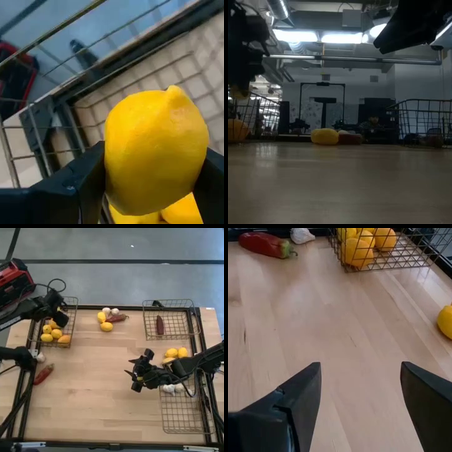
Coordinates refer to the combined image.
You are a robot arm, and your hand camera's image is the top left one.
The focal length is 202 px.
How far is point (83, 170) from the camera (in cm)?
6.9
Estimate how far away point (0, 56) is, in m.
1.118
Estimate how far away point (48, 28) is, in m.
1.440
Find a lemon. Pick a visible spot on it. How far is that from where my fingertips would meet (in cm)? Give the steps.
Where the fingertips would meet: at (149, 149), depth ~ 11.0 cm
Lemon: at (155, 149), depth ~ 7.5 cm
Forward = object depth - fingertip depth = 7.5 - 11.0 = -3.5 cm
Right of the fingertips ~ -0.1 cm
Down from the fingertips ~ -0.6 cm
Distance = sqrt(forward**2 + right**2 + down**2) = sqrt((-3.5)**2 + (-0.1)**2 + (-0.6)**2) = 3.6 cm
